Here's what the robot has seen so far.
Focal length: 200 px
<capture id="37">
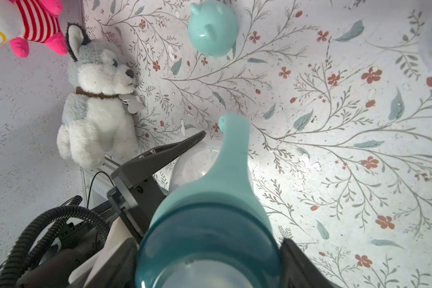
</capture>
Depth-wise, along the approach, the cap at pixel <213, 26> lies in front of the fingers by 224 millimetres.
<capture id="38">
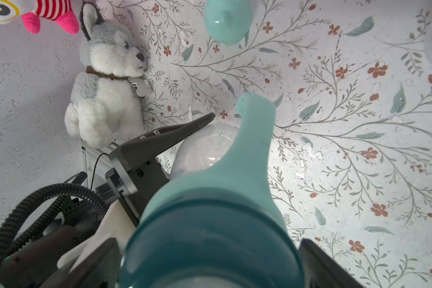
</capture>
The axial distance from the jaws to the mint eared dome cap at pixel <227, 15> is 241 millimetres.
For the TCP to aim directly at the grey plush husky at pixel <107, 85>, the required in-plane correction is 197 millimetres to the left and 10 millimetres up.
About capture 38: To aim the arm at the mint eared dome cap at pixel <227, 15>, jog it 23 millimetres to the right and 111 millimetres up.
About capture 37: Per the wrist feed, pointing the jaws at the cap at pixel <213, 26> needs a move up.
